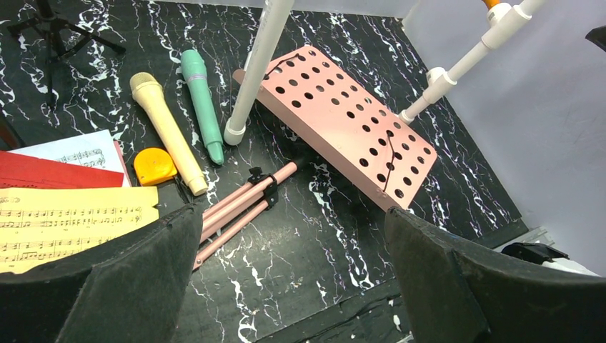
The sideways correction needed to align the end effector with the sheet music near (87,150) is 308 millimeters to the left.
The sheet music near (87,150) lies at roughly 451 millimeters from the camera.
